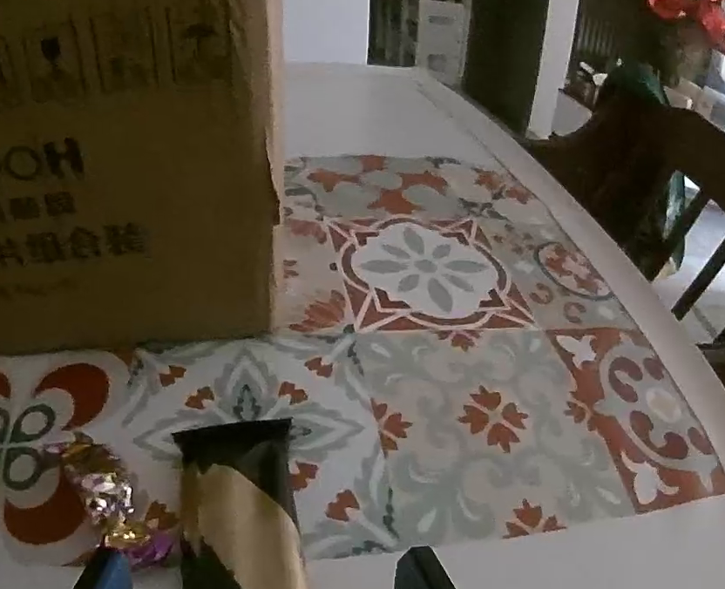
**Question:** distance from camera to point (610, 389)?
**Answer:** 8.4 in.

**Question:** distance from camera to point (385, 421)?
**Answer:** 7.4 in.

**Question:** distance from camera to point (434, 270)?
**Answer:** 10.5 in.

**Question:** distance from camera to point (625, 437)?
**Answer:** 7.7 in.

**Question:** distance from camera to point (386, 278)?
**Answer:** 10.1 in.

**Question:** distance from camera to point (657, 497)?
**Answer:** 6.8 in.

